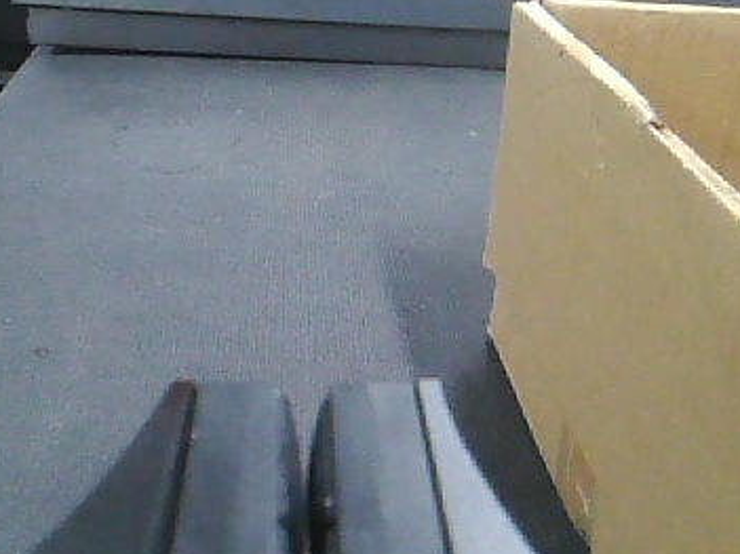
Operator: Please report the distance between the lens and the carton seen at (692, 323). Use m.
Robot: Somewhere near 0.329 metres.
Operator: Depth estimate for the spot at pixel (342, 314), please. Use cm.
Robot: It's 60.7 centimetres away.
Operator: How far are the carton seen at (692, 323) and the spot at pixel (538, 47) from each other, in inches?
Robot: Around 7.3 inches, point to point.
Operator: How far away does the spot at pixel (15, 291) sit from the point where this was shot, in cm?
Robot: I'd say 60.0 centimetres.
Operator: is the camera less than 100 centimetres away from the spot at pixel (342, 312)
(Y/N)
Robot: Y.
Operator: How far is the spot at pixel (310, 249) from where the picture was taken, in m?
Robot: The spot at pixel (310, 249) sits about 0.669 metres away.
